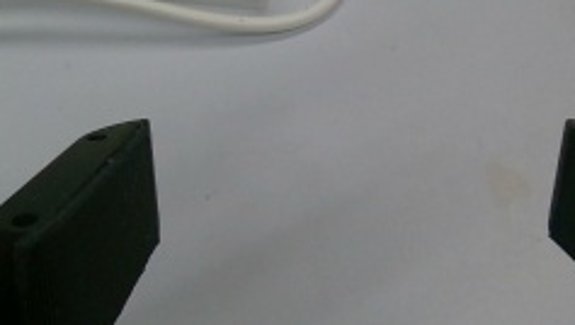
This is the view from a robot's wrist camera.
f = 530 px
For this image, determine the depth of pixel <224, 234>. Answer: About 19.9cm.
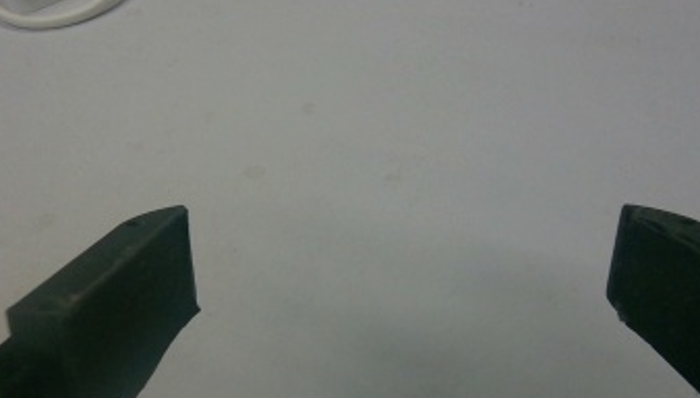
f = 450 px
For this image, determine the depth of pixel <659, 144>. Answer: About 17.6cm.
